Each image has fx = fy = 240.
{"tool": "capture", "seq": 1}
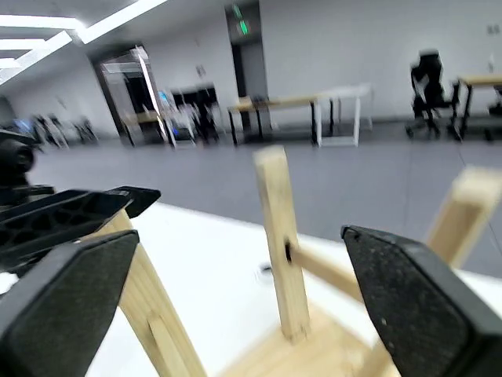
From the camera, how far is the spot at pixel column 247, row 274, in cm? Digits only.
41.2
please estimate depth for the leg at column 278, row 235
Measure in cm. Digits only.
22.5
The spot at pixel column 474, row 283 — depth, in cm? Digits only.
32.2
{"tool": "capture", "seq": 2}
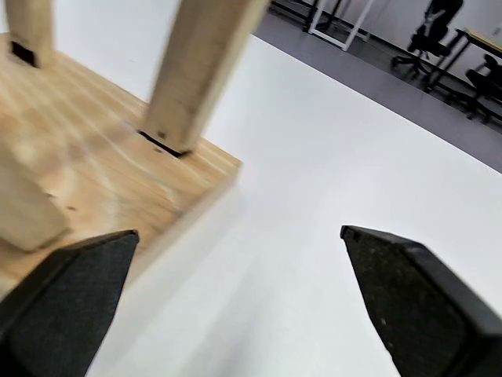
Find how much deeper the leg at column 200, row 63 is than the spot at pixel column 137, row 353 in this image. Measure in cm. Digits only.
2.2
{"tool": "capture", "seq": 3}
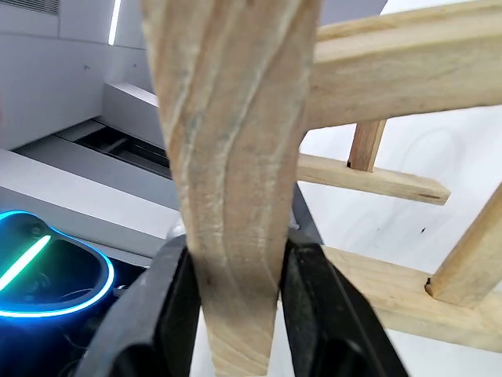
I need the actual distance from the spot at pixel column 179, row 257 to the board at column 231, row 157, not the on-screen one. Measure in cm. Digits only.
3.4
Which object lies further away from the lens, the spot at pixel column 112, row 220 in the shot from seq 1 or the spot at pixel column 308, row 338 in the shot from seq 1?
spot at pixel column 308, row 338 in the shot from seq 1
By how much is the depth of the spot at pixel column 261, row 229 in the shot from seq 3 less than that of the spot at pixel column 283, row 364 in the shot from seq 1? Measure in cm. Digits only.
20.9
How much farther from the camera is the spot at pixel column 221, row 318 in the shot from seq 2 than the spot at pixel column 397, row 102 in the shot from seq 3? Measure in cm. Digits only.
6.4
